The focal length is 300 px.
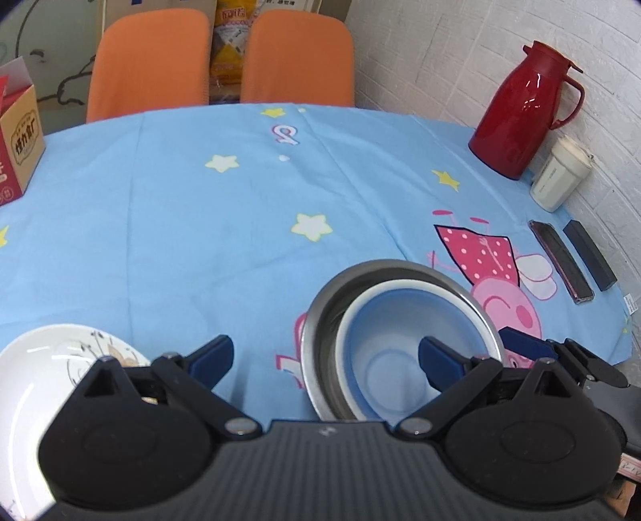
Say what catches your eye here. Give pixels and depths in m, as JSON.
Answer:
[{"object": "red thermos jug", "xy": [521, 112], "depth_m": 0.409}, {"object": "steel bowl", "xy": [333, 305], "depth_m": 0.172}, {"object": "blue bowl", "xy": [397, 333], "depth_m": 0.206}, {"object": "desk", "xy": [200, 225], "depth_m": 0.240}, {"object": "phone", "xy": [561, 261], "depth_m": 0.348}, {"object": "cream tumbler", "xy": [561, 176], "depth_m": 0.404}]

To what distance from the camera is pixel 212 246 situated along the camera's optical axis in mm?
229

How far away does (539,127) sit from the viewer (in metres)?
0.41

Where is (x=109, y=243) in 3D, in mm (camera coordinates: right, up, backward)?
(-188, 20, -201)

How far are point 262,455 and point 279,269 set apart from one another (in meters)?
0.19

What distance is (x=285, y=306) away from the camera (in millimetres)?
213

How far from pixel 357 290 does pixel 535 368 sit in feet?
0.40

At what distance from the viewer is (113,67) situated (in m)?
0.49

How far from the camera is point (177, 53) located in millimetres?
547

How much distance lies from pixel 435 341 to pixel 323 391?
5.9cm

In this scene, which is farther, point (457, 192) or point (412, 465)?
point (457, 192)

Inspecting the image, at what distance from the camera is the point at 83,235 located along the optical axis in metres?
0.20

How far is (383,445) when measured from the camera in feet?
0.18

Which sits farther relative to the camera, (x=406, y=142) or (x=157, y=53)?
(x=157, y=53)

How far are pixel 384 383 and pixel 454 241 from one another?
191 mm

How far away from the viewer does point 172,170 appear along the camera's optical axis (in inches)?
10.76

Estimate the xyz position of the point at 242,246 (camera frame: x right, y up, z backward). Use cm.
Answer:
(-7.3, 1.6, -23.7)

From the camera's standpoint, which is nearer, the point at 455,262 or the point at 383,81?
the point at 455,262
